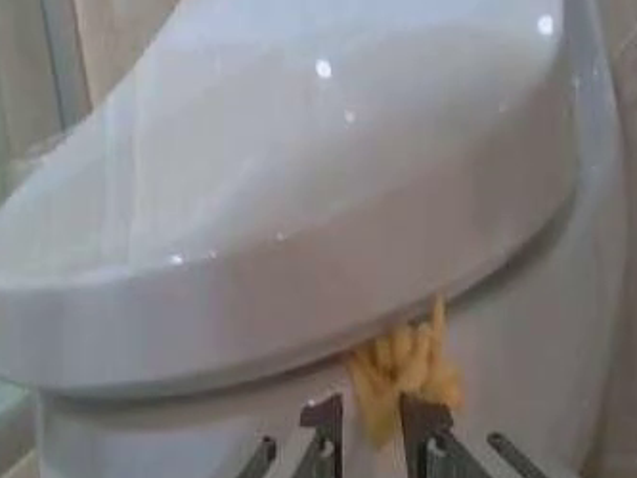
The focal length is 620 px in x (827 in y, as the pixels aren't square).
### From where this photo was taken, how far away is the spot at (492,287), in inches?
approx. 10.8 in

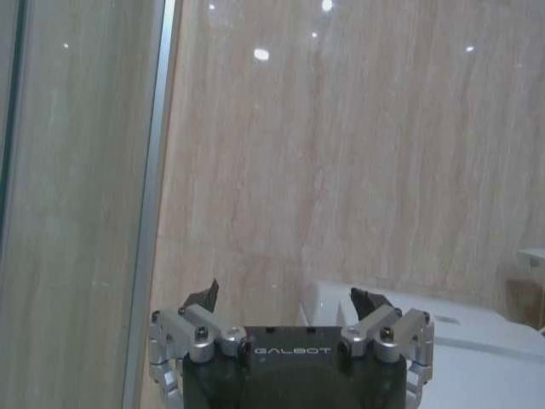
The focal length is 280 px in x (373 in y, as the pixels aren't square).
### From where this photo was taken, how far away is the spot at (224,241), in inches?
approx. 26.8 in

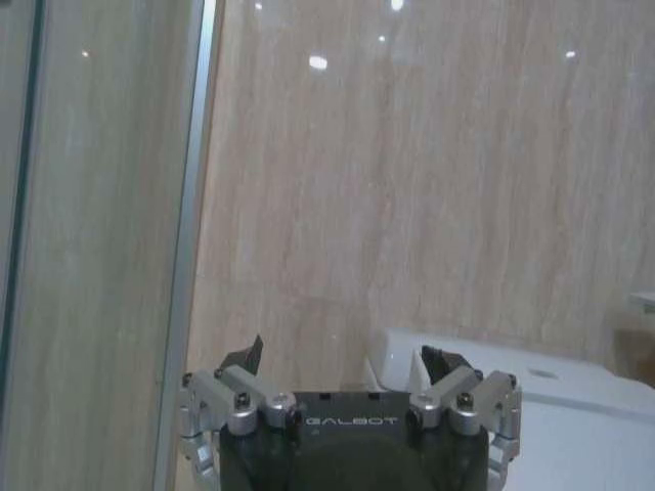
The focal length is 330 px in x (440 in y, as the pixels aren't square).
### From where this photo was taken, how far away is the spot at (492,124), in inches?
approx. 28.3 in

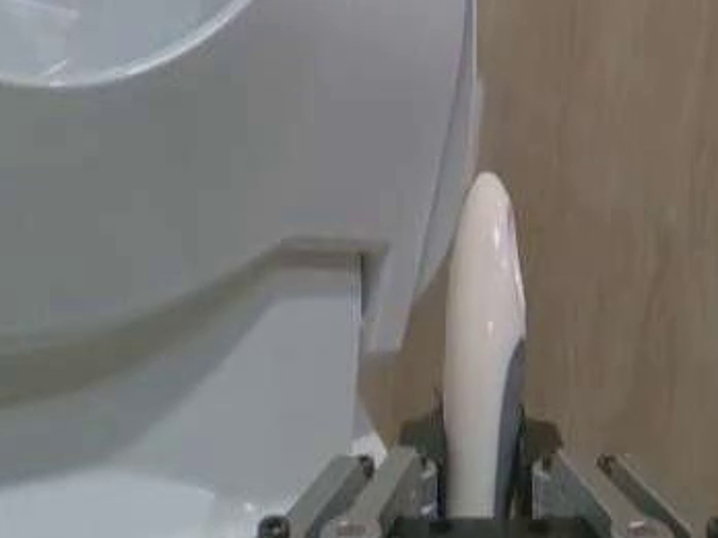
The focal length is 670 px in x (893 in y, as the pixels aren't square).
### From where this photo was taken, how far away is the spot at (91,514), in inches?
approx. 9.8 in

